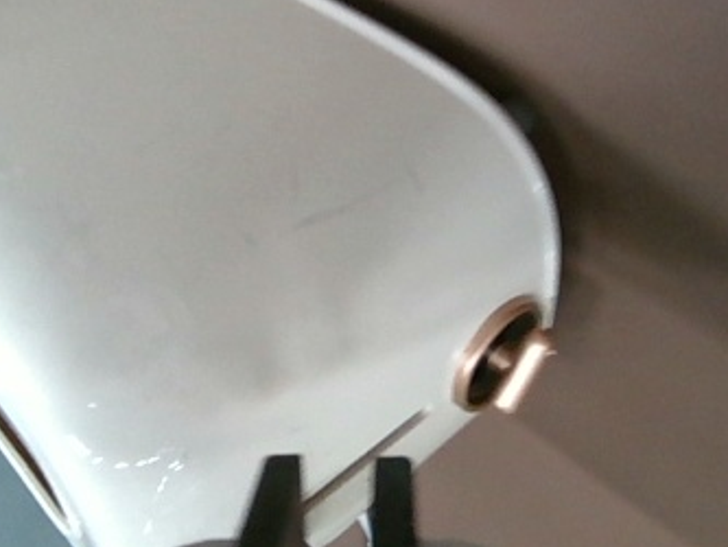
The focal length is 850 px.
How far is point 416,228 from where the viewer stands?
21.7cm

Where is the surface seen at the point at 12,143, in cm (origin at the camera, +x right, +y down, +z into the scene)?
(-9.2, -3.4, 22.2)

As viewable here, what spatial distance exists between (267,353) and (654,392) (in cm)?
14.4

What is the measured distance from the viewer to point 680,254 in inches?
9.27

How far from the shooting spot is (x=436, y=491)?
447mm

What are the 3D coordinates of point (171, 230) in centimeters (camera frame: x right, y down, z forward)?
(-4.6, -1.0, 20.2)

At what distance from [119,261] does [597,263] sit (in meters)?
0.147

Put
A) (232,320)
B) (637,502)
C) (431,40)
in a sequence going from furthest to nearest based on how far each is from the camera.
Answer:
(637,502)
(431,40)
(232,320)

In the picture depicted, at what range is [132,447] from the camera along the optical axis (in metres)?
0.185

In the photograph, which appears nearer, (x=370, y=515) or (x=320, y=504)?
(x=370, y=515)

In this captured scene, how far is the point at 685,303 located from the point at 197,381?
0.468 feet

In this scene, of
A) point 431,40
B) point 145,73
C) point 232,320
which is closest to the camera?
point 232,320

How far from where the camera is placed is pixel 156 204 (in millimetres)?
207

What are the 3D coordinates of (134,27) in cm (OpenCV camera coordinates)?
(-7.3, -7.8, 26.3)

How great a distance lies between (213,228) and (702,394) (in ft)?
0.521

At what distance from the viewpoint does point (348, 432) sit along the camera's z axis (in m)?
0.217

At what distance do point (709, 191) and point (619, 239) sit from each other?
39 mm

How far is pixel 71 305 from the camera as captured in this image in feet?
0.622

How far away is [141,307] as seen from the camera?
19.0 cm

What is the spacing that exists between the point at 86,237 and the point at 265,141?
5.3 centimetres

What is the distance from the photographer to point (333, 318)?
20.4 cm

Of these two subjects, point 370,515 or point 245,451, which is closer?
point 370,515

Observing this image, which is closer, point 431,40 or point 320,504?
point 320,504
